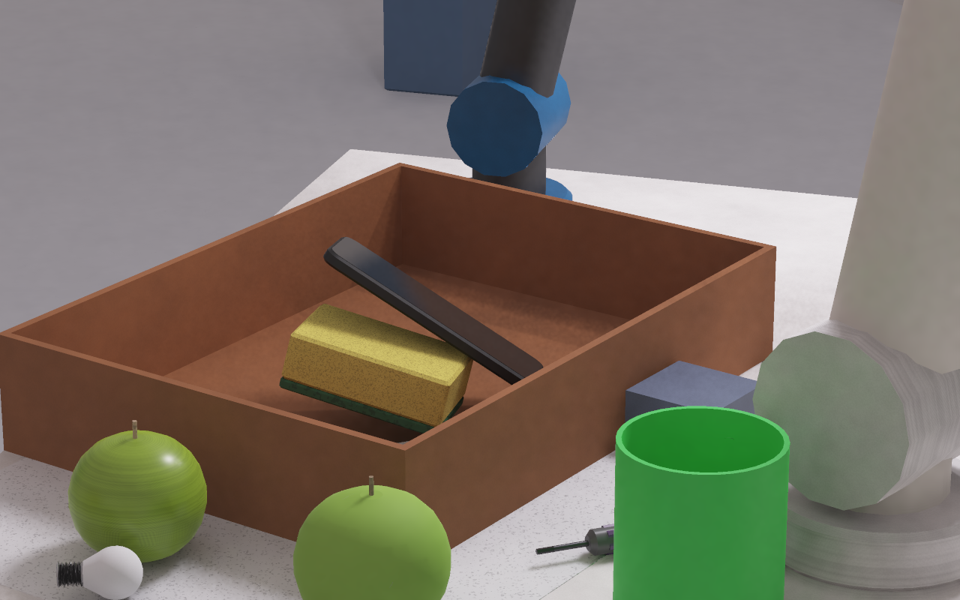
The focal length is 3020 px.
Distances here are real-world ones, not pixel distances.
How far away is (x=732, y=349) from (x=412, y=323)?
8.86 inches

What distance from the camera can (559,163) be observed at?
4360 mm

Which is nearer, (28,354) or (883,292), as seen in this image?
(883,292)

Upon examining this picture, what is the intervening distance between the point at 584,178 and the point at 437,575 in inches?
30.85

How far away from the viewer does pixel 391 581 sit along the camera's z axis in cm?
154.2

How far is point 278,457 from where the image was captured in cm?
168.0

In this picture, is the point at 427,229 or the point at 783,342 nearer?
the point at 783,342

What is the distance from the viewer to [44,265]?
3.958 metres

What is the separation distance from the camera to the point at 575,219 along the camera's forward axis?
2.010 m

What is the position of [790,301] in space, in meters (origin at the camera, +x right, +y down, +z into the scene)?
(0.211, 0.001, 2.050)

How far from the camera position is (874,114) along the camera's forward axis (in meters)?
4.587

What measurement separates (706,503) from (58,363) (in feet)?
1.411

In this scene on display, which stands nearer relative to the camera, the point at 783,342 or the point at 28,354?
the point at 783,342

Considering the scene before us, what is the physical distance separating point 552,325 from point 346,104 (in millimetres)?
2667

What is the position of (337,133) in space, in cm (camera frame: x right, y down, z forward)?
(-21.2, -24.9, 449.7)

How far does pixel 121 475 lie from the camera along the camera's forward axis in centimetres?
162.9

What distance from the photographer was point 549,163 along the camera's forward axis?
4363 mm
